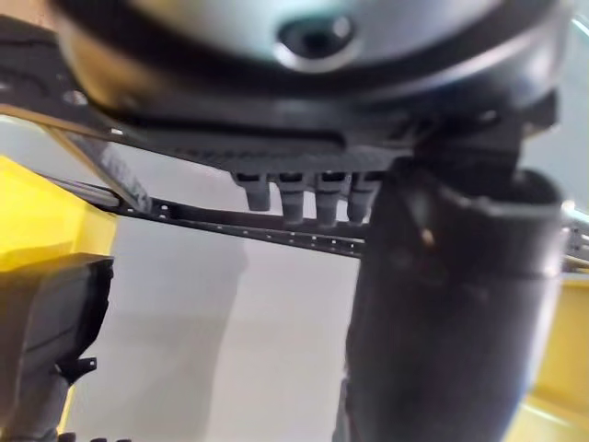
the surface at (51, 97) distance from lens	7.7 cm
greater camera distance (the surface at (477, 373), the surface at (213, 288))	the surface at (213, 288)
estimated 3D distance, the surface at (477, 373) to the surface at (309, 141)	5.4 cm
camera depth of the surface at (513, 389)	4.8 cm
